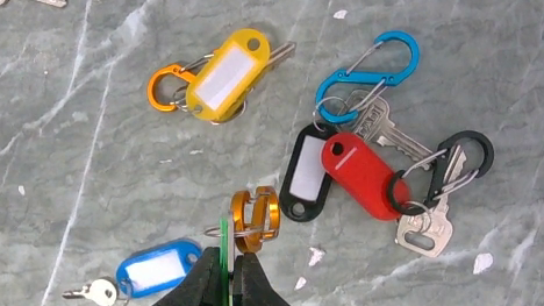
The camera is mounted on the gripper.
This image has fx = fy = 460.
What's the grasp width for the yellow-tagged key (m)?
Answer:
0.02 metres.
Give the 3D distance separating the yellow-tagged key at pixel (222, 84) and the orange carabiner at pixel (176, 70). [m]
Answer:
0.03 metres.
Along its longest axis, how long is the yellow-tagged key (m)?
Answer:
0.05 metres.
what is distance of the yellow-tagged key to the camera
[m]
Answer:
0.21 metres.
